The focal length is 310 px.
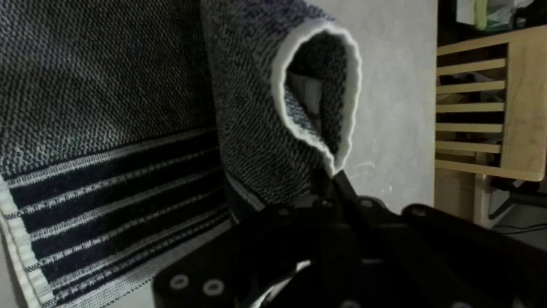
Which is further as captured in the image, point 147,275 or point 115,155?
point 147,275

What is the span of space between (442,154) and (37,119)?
1.158 m

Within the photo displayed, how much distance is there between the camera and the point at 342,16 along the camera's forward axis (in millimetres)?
440

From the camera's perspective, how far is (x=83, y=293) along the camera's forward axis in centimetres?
23.7

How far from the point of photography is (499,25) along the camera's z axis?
2080mm

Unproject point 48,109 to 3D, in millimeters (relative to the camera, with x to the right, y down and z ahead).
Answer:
(-149, -30, 206)

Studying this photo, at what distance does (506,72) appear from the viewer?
938 mm

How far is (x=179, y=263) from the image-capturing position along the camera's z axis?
93 mm

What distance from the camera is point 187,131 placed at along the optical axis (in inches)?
10.97

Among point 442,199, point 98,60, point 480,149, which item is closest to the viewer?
point 98,60

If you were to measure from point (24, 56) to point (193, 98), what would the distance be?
4.66 inches

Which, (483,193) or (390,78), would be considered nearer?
(390,78)

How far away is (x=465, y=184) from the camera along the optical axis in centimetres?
108.7

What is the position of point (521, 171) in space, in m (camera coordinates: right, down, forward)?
(0.748, 0.050, 0.954)

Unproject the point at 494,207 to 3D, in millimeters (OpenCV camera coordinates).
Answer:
(785, 188, 1125)

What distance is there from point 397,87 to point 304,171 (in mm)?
474

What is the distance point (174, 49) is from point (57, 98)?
9.5cm

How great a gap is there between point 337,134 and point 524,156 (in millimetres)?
1068

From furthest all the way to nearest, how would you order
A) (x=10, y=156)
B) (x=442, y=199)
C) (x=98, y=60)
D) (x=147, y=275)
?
(x=442, y=199)
(x=147, y=275)
(x=98, y=60)
(x=10, y=156)

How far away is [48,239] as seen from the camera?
0.217 meters

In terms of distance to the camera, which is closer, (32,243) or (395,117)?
(32,243)

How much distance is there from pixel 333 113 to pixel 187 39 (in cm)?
17.1

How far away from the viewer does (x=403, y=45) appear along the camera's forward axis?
574mm
